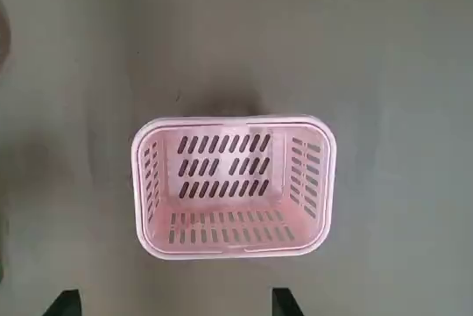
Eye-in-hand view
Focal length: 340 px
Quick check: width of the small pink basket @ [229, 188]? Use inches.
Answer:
7.7in.
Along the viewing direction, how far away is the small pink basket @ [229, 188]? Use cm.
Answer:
62.1cm.
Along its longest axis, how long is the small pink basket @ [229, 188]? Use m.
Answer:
0.273m.
